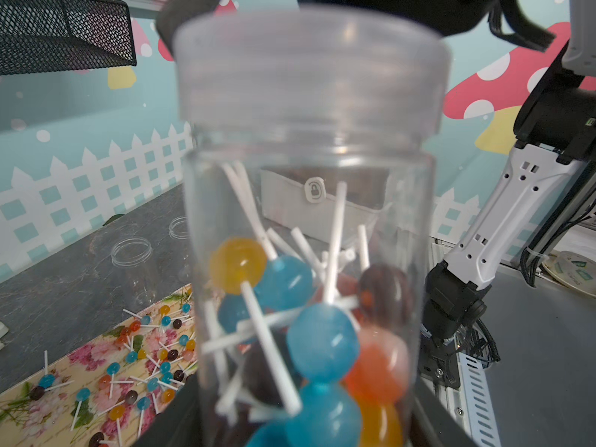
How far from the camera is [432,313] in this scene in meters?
0.448

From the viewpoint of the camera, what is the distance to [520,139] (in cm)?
30.7

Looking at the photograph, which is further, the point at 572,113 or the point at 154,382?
the point at 154,382

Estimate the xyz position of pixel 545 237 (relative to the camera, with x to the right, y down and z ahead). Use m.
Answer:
(0.624, 0.033, 0.620)

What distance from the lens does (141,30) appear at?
603 mm

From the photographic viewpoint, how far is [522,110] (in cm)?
30.4

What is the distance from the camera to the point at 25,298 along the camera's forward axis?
44.2 centimetres

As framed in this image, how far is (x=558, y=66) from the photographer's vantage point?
24.8 centimetres

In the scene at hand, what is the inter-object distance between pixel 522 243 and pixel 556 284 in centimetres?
11.9

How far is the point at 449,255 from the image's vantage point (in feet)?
1.296

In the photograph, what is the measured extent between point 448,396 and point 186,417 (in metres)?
0.473

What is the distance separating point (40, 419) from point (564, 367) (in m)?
0.822

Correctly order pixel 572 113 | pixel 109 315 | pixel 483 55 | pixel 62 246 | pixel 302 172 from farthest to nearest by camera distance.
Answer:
pixel 62 246, pixel 483 55, pixel 109 315, pixel 572 113, pixel 302 172

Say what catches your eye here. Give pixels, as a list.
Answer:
- clear plastic jar (305, 174)

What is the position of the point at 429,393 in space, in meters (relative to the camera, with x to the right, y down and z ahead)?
(0.035, 0.043, 0.068)

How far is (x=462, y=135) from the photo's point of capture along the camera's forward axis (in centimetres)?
59.9

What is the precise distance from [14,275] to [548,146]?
858 mm

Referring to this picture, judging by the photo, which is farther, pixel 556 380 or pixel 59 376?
pixel 556 380
